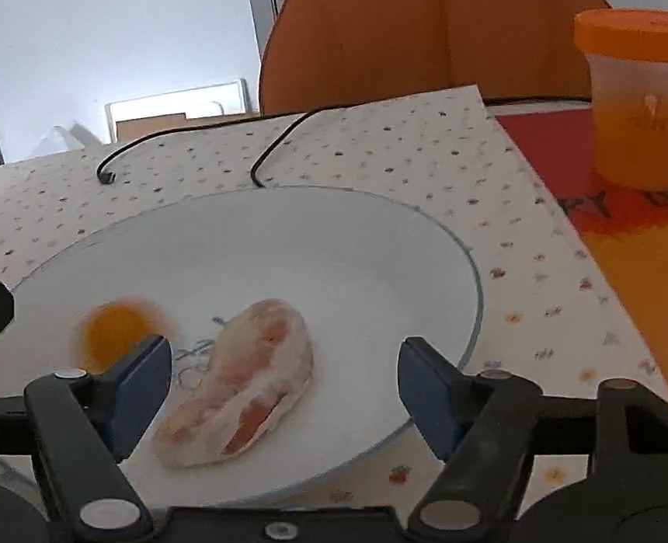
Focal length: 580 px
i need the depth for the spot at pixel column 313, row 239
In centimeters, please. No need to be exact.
It's about 29 cm away.
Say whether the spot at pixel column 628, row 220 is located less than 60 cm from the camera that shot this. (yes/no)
Yes
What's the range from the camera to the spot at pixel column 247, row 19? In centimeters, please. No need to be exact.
I'd say 159 cm.
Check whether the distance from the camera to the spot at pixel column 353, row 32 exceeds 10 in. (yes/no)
Yes
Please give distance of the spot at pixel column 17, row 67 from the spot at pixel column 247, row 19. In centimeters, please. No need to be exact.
It's about 80 cm.
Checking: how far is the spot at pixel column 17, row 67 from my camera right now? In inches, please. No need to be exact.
It's roughly 64 in from the lens.
